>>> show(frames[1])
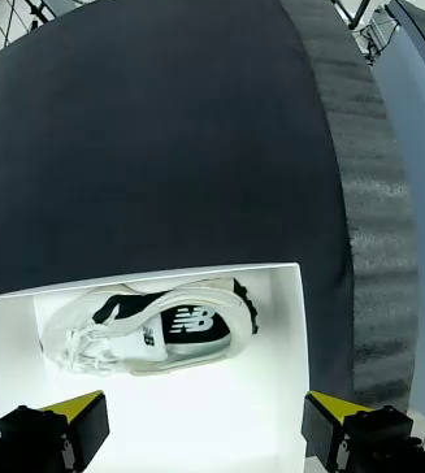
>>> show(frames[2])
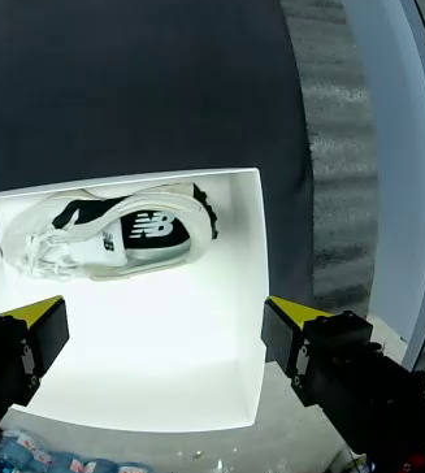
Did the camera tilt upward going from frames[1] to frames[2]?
No
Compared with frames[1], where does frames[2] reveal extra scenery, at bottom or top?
Bottom
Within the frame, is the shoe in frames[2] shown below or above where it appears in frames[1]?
Above
